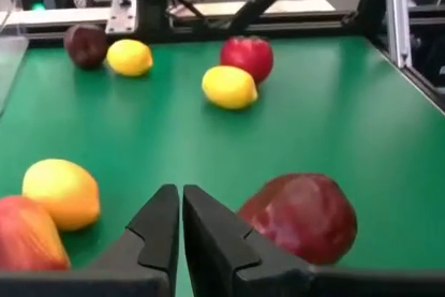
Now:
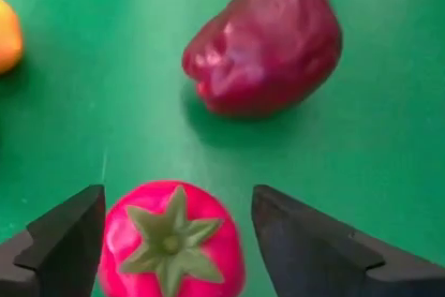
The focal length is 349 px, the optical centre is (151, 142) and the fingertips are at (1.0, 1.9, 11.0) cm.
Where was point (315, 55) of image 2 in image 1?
[338, 230]
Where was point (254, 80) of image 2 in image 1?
[294, 249]
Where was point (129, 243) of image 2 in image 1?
out of view
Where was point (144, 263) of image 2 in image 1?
out of view
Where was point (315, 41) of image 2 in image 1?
[337, 220]
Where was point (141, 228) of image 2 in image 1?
out of view
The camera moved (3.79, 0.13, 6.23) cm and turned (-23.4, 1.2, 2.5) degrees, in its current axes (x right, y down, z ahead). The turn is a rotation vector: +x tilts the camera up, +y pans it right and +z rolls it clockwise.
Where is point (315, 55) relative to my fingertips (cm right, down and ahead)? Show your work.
Same point in image 1: (338, 230)
Lens distortion: small, but there's too little parallax to triangulate reliably
Estimated depth ≈ 17.7 cm
Right of the camera = (x - centre x) · depth / focal length = (315 - 151) · 17.7 / 349 = 8.3 cm
Down from the camera = (y - centre y) · depth / focal length = (55 - 142) · 17.7 / 349 = -4.4 cm
Offset = (right, down, depth) - fingertips = (8.3, -4.4, 17.7) - (1.0, 1.9, 11.0) = (7.3, -6.3, 6.7) cm
Would the fingertips close on that exact spot? no
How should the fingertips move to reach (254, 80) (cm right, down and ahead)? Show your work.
Same point in image 1: (294, 249)
Lens distortion: small
With the camera's turn undone = (294, 249) rotated by (23.4, -1.2, -2.5) degrees = (282, 97)
Parallax in x = 282 - 254 = 28 px
Pixels from centre = 282 - 151 = 131 px
Depth = (focal length · move right - pixels from centre · move ahead) / parallax = (349 · 3.79 - 131 · 6.23) / 28 = (1322.71 - 816.13) / 28 = 506.58 / 28 = 18.1 cm
Right of the camera = (x - centre x) · depth / focal length = (254 - 151) · 18.1 / 349 = 5.3 cm
Down from the camera = (y - centre y) · depth / focal length = (80 - 142) · 18.1 / 349 = -3.2 cm
Offset = (right, down, depth) - fingertips = (5.3, -3.2, 18.1) - (1.0, 1.9, 11.0) = (4.3, -5.1, 7.1) cm
Would the fingertips close on that exact spot? no
